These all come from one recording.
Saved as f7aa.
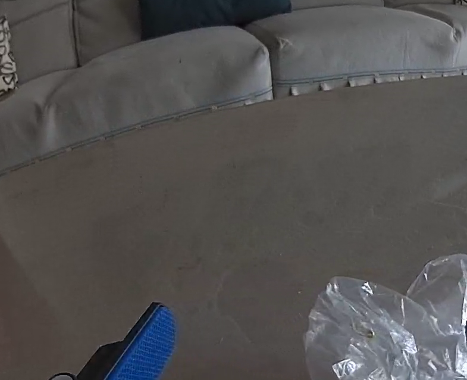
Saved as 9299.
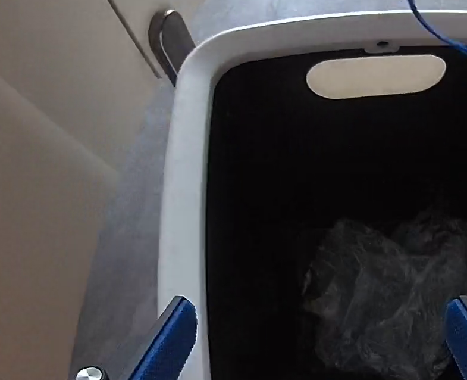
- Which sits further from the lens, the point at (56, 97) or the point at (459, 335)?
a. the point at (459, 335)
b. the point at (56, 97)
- b
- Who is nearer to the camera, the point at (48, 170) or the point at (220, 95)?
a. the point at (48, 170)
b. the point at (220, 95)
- b
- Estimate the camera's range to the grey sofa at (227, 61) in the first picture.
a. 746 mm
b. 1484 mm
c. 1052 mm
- c
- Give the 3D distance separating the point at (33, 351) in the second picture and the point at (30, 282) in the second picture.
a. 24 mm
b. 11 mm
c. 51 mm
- c
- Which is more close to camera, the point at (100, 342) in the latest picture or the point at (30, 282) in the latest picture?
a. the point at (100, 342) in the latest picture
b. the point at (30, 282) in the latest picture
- b
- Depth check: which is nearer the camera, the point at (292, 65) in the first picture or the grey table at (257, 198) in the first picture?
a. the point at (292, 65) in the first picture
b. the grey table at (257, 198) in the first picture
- b
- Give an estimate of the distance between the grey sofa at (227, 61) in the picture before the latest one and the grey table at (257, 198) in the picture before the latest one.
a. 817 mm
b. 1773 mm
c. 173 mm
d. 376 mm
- a
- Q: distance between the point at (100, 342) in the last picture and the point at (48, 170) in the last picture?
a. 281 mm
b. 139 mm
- a
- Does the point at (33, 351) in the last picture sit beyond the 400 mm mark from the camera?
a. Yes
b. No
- b
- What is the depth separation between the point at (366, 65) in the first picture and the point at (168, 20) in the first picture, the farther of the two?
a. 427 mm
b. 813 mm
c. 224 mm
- c
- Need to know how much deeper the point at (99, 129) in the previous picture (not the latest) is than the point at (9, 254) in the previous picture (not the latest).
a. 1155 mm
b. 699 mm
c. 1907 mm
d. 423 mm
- b
